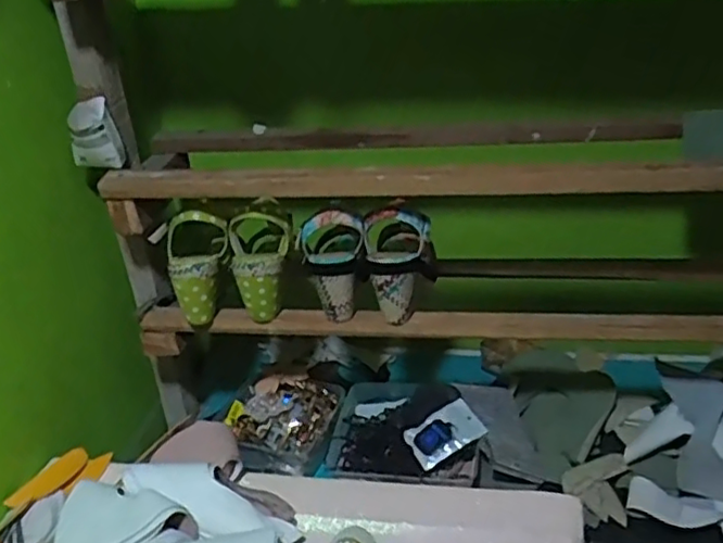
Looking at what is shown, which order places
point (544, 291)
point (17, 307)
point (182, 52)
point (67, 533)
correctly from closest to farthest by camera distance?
point (67, 533), point (17, 307), point (544, 291), point (182, 52)

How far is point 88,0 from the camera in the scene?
0.734 meters

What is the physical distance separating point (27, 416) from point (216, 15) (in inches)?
24.59

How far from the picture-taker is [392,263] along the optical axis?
79.2 centimetres

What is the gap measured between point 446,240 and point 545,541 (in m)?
0.538

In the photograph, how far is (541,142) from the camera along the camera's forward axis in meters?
0.816

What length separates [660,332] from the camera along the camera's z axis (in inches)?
32.13

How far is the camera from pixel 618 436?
38.06 inches

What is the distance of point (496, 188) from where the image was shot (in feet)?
2.382

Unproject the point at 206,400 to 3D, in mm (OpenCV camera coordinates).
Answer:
(-261, 217, 1159)

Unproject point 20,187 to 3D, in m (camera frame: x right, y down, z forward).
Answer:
(-0.375, -0.092, 0.754)

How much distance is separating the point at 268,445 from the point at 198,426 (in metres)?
0.199

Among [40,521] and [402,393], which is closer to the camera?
[40,521]

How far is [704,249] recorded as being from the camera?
99.9cm

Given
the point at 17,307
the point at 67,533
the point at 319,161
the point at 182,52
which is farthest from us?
the point at 182,52

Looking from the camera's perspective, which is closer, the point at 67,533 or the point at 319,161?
the point at 67,533

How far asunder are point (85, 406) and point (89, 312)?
0.124 metres

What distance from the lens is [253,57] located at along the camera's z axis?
1.071m

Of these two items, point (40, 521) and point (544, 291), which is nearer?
point (40, 521)

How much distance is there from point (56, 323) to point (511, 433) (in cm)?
60.4

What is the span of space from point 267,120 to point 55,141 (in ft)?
1.550

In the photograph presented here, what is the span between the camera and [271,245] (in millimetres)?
1011

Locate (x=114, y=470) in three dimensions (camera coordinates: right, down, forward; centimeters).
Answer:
(-28.2, 22.8, 78.5)
